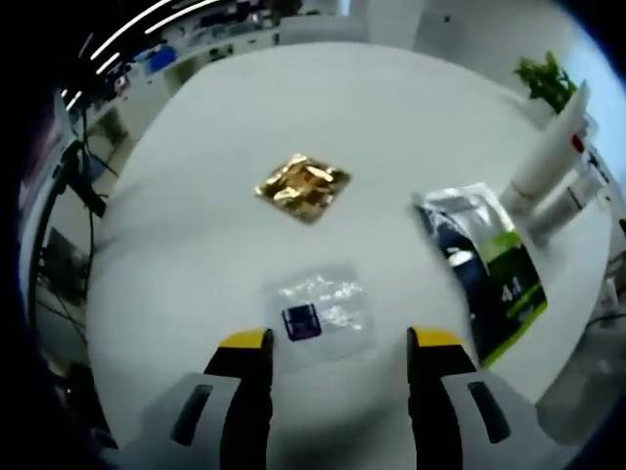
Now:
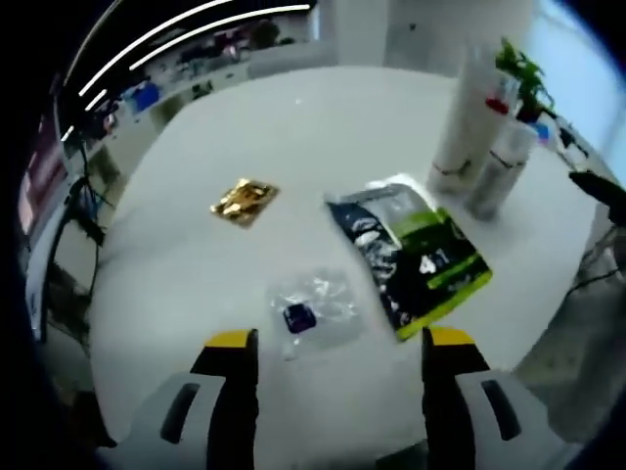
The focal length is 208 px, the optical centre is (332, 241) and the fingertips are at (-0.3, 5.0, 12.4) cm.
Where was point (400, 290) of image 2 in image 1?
[485, 317]
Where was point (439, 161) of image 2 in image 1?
[521, 183]
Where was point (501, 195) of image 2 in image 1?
[559, 228]
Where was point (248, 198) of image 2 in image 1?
[308, 182]
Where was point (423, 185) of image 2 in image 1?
[498, 201]
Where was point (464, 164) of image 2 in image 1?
[537, 189]
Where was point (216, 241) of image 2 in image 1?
[267, 236]
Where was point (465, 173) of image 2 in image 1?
[533, 197]
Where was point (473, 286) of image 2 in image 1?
[534, 316]
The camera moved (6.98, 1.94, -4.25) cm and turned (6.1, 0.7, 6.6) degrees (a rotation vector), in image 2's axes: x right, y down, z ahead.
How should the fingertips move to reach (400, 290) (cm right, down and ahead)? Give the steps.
Same point in image 1: (485, 317)
Lens distortion: too large to triangulate
Estimated depth ≈ 15.6 cm
Right of the camera ≈ 5.4 cm
Down from the camera ≈ 3.9 cm
Offset = (right, down, depth) − fingertips = (5.4, 3.9, 15.6) − (-0.3, 5.0, 12.4) = (5.7, -1.1, 3.2) cm
Between the fingers? no
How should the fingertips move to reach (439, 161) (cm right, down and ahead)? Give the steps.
Same point in image 1: (521, 183)
Lens distortion: too large to triangulate
Estimated depth ≈ 19.1 cm
Right of the camera ≈ 11.5 cm
Down from the camera ≈ -8.6 cm
Offset = (right, down, depth) − fingertips = (11.5, -8.6, 19.1) − (-0.3, 5.0, 12.4) = (11.8, -13.6, 6.7) cm
Between the fingers? no
